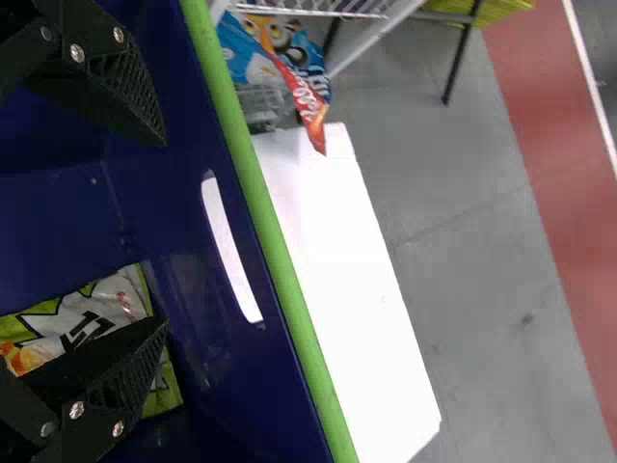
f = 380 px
[request] Need to know if point x=176, y=205 is further from the camera than the snack bag at x=92, y=302. Answer yes or no.
[reply] No
[request] Under 20 cm from the camera, point x=206, y=348? Answer yes or no.
[reply] No
[request] How long would a straight line from point x=135, y=282 to the snack bag at x=92, y=302 be in centimetres? Answer in a sentence.
[reply] A string stretched from point x=135, y=282 to the snack bag at x=92, y=302 would measure 4.8 cm.
[request] Is point x=291, y=409 or is point x=396, y=311 the farther one from the camera? Answer in a sentence.
[reply] Given point x=291, y=409 and point x=396, y=311, the farther one from the lens is point x=396, y=311.
[request] What's the distance from my viewpoint to point x=74, y=180 in centimetres? Answer in a sentence.
[reply] Point x=74, y=180 is at a depth of 44.4 cm.
[request] Estimate the distance from the camera to point x=258, y=304. In centimetres, please. Answer in a sentence.
[reply] Point x=258, y=304 is at a depth of 23.4 cm.
